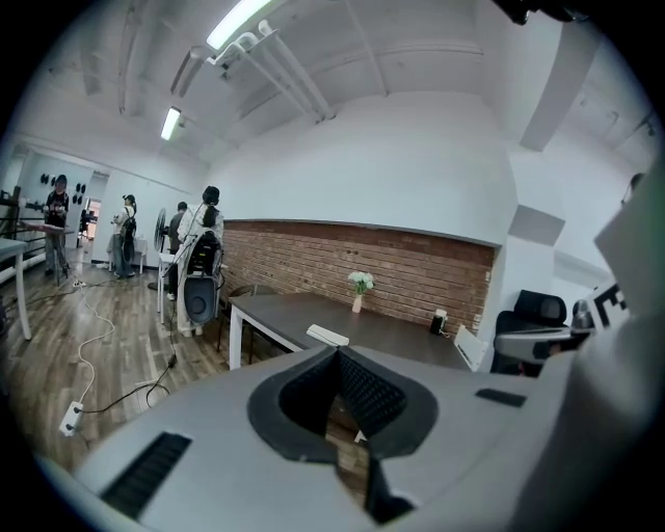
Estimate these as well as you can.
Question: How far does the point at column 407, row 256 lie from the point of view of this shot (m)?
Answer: 1.124 meters

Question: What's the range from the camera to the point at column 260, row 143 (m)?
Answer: 2.098 meters

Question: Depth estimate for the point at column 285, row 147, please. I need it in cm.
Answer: 174.9 centimeters

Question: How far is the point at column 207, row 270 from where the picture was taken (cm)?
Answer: 135.3 centimeters

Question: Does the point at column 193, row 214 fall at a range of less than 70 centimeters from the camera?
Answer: no

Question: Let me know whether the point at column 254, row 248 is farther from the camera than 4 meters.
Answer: no

